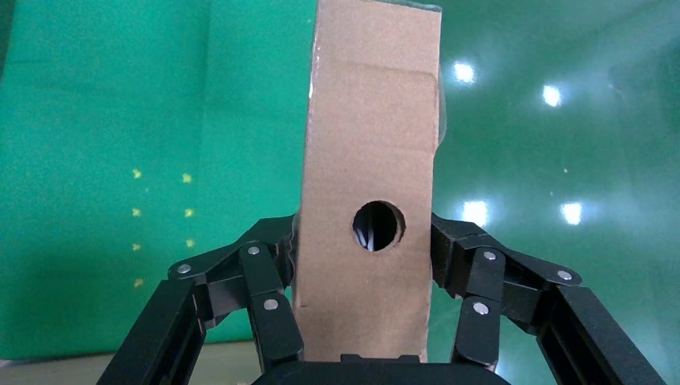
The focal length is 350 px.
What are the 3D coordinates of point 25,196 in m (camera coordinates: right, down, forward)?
(-0.440, -0.001, 0.480)

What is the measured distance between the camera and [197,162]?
0.570m

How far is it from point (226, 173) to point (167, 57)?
219 millimetres

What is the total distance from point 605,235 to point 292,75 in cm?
79.5

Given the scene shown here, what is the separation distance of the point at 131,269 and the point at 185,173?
16.3 centimetres

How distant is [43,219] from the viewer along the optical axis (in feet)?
1.582

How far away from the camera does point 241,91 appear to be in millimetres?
616

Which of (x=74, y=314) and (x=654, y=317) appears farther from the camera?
(x=654, y=317)

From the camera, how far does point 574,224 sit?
31.07 inches

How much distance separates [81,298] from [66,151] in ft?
0.703

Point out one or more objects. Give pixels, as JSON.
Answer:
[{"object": "cardboard box", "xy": [368, 144]}]

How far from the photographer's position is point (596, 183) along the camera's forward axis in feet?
2.736

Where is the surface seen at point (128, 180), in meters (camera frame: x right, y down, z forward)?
(-0.325, -0.024, 0.529)

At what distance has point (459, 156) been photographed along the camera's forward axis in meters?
0.731

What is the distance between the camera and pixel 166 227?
0.536m

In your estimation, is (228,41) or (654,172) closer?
(228,41)

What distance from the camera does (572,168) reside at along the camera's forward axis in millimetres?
820
